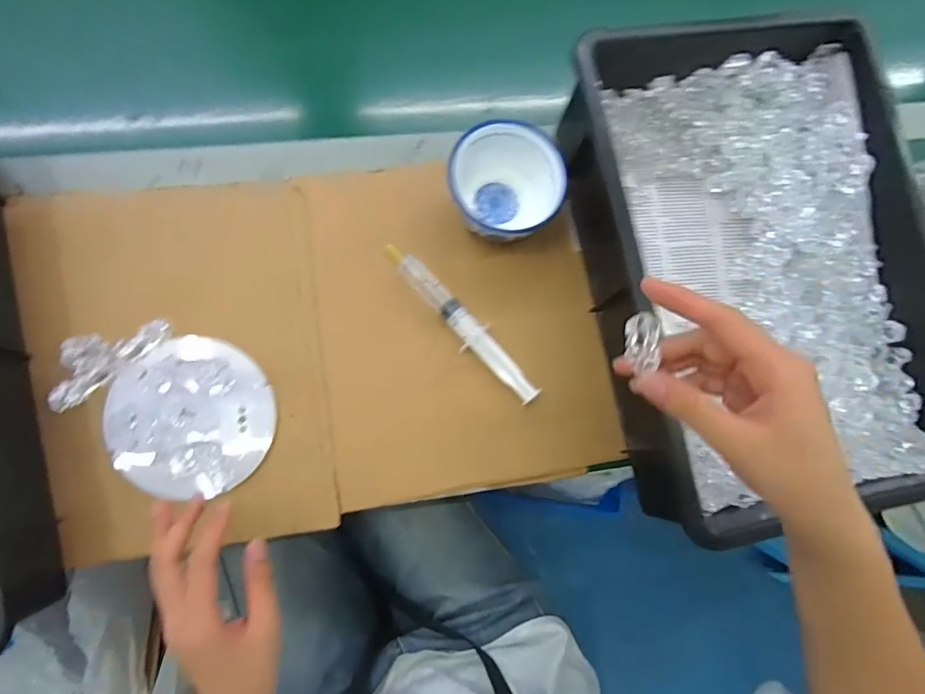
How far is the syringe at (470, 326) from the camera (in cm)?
42.4
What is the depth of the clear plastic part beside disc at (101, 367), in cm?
30.3
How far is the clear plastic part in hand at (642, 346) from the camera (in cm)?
26.6
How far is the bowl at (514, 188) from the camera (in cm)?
42.4
